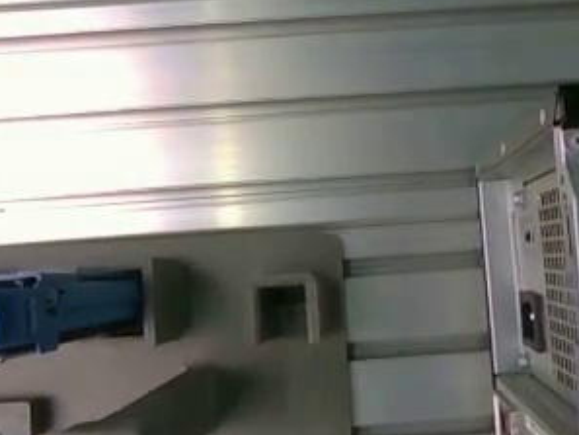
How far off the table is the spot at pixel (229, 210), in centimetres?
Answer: Approximately 0.0 cm
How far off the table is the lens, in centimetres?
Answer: Approximately 37.2 cm
